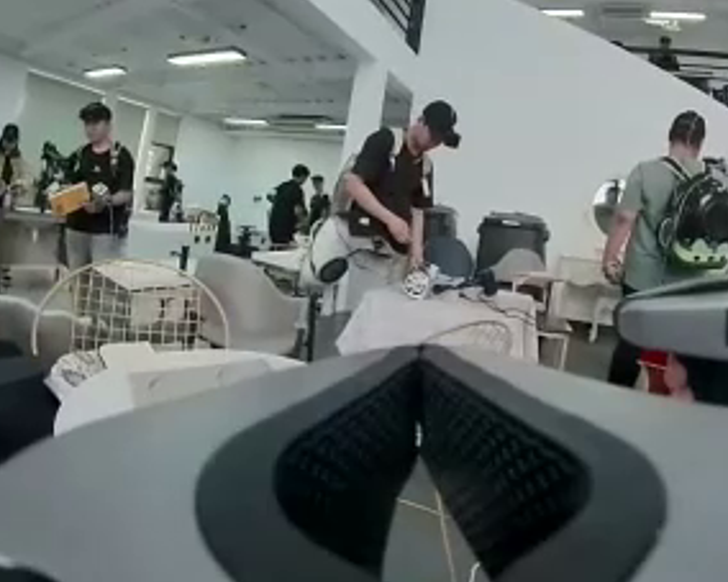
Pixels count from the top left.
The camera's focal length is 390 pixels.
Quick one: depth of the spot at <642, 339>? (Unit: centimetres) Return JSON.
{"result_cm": 18.5}

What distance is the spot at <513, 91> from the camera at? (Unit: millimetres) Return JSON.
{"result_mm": 3409}

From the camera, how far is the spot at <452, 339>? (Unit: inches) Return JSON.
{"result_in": 57.7}

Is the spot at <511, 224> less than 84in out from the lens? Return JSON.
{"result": false}

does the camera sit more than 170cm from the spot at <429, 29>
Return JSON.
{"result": true}

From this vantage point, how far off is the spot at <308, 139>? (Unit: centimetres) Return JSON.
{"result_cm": 640.9}

